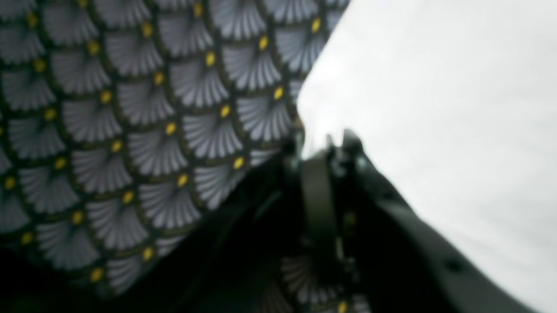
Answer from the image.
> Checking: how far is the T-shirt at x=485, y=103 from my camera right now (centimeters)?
Roughly 13.9 centimeters
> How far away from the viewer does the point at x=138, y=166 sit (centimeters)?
Roughly 16.4 centimeters
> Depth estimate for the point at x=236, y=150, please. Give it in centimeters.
Roughly 15.9 centimeters
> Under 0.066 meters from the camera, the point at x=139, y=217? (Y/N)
N
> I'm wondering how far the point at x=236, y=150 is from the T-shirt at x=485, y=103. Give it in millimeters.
Roughly 124 millimeters
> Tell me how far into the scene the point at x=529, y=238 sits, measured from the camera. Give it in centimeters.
Roughly 12.6 centimeters
